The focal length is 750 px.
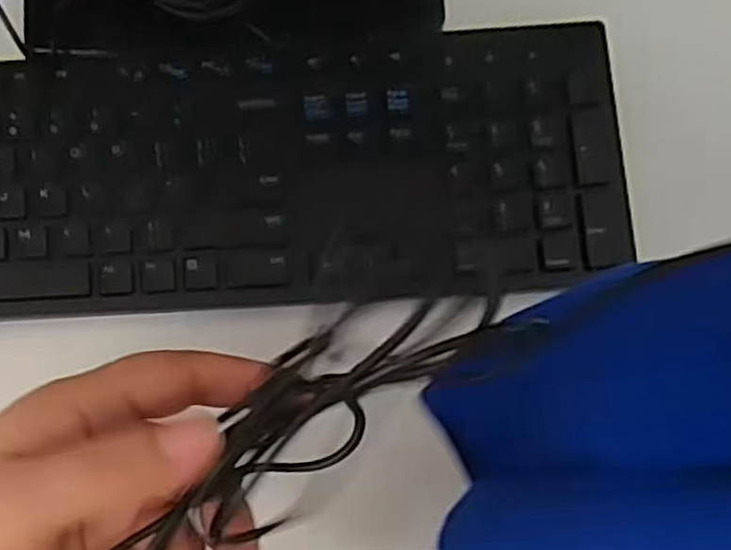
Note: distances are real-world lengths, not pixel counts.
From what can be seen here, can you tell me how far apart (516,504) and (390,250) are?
0.445 ft

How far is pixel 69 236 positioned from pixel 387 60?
0.552ft

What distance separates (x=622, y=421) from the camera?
0.239 m

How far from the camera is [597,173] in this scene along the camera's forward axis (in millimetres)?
387

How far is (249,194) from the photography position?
1.152 ft

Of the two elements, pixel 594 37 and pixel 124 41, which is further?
pixel 594 37

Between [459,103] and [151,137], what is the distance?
0.464ft

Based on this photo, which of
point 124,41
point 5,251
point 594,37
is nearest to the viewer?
point 5,251

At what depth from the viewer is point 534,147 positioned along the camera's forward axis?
385 mm

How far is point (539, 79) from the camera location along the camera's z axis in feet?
1.304

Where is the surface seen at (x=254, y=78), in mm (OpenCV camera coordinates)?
(-55, -90, 368)

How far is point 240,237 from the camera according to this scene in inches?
13.56

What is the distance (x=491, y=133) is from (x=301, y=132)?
8.6 cm

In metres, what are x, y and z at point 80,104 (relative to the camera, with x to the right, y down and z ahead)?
(-0.133, -0.080, 0.346)

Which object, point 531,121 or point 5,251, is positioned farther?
point 531,121

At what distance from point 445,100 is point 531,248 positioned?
0.078 metres

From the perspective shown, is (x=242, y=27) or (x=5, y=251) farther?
(x=242, y=27)

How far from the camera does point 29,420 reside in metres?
0.198

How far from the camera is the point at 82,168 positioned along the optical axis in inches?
13.32

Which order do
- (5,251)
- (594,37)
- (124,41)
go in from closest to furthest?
(5,251)
(124,41)
(594,37)

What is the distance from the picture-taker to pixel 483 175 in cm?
37.5

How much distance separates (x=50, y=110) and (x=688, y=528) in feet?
0.978

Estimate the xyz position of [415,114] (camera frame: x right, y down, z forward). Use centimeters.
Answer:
(1.7, -7.1, 37.9)
